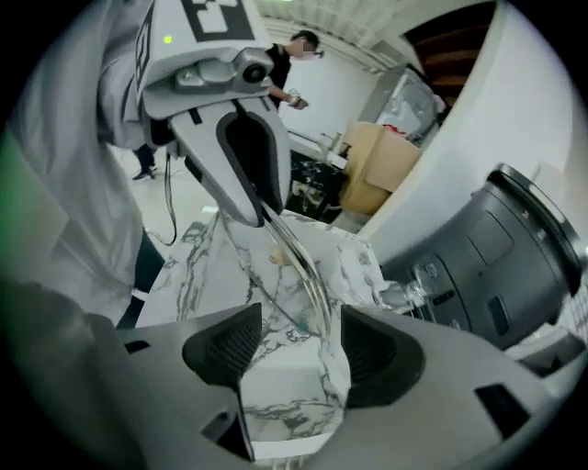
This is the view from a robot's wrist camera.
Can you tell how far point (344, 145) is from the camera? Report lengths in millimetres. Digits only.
689
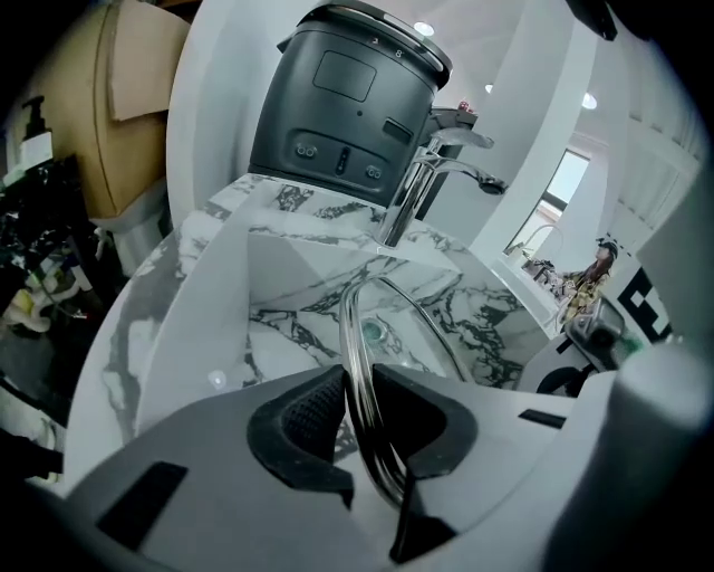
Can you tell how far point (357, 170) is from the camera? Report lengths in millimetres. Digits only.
517
